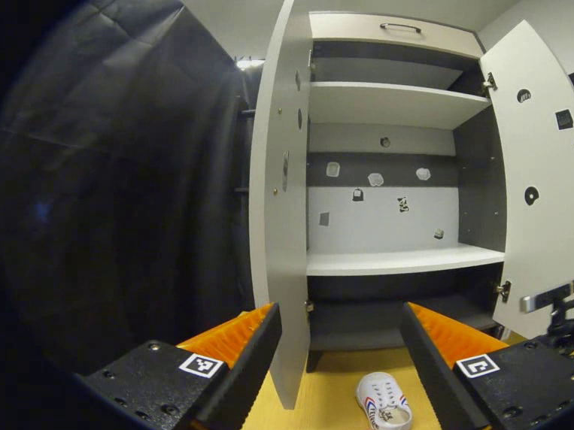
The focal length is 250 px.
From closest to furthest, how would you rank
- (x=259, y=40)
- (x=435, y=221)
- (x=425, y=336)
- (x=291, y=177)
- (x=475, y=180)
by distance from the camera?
(x=425, y=336) < (x=291, y=177) < (x=475, y=180) < (x=435, y=221) < (x=259, y=40)

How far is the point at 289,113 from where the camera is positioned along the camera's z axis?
28.3 cm

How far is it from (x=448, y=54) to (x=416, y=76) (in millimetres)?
159

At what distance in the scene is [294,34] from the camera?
9.99 inches

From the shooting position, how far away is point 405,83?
0.610 meters

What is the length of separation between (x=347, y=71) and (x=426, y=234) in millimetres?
640

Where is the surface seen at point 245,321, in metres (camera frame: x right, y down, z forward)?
(-0.028, 0.072, 0.131)

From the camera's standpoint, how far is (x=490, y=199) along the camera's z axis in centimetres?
44.4

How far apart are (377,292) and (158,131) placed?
0.845 m

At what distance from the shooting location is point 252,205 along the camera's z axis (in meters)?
0.211

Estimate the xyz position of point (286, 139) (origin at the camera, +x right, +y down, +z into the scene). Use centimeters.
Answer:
(-0.4, -10.4, 28.0)

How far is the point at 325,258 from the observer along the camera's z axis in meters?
0.563

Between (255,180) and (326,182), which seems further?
(326,182)

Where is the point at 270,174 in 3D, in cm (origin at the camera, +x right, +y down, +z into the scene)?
(-1.7, -4.4, 22.6)

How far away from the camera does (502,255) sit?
369mm

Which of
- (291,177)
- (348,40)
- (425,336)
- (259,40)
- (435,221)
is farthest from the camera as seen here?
(259,40)

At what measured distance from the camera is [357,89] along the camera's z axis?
464 millimetres

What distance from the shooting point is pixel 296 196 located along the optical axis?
0.353m

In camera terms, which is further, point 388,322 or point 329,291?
point 329,291

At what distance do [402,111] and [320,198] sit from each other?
1.234ft

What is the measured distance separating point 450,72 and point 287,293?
0.787m

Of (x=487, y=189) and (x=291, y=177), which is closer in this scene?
(x=291, y=177)

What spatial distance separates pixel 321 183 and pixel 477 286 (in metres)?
0.569
